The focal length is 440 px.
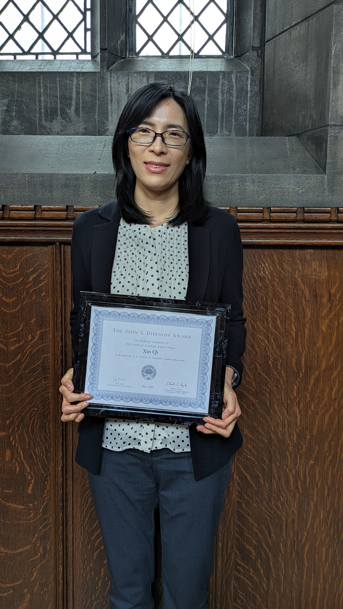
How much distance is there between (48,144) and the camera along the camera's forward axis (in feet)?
5.49

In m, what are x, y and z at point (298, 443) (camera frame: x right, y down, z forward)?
(0.46, 0.50, 1.56)

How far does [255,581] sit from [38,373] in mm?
1107

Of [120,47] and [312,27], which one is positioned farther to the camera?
[120,47]

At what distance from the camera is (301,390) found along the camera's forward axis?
155 centimetres

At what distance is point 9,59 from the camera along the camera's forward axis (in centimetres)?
197

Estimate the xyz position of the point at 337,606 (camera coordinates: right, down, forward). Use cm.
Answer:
(61, 112, 161)

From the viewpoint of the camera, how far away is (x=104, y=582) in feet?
5.30

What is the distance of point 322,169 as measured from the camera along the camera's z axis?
5.06 ft

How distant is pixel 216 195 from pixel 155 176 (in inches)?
19.1

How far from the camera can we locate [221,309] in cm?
104

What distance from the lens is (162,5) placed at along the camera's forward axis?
1956 millimetres

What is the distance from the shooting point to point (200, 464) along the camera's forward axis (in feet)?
3.57

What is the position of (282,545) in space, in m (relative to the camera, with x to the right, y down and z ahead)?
(0.40, 0.88, 1.59)

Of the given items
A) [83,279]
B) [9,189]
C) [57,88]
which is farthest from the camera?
[57,88]

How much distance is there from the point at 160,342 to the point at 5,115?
1.36 m

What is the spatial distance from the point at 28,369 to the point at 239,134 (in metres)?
1.30

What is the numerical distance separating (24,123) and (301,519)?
6.27 ft

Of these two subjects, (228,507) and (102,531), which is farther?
(228,507)

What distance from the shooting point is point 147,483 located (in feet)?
3.75

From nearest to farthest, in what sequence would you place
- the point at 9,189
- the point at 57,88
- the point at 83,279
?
the point at 83,279 → the point at 9,189 → the point at 57,88

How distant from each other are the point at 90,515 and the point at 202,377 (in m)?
0.88
